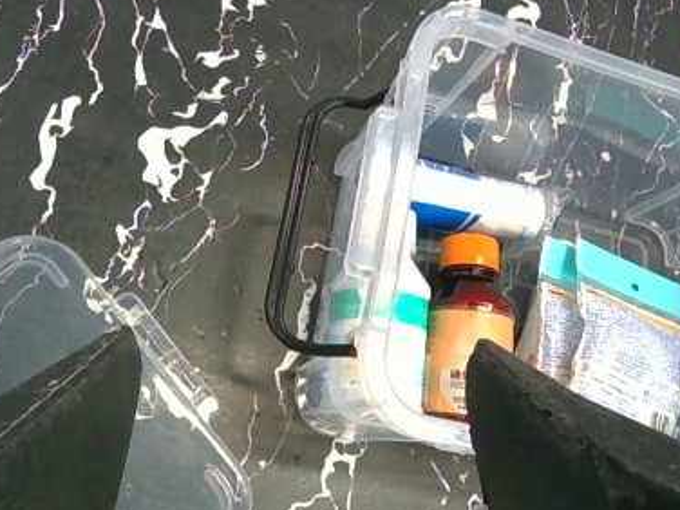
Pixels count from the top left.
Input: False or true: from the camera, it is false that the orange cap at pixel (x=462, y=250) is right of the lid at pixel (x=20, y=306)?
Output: False
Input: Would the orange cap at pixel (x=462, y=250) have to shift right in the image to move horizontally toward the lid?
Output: No
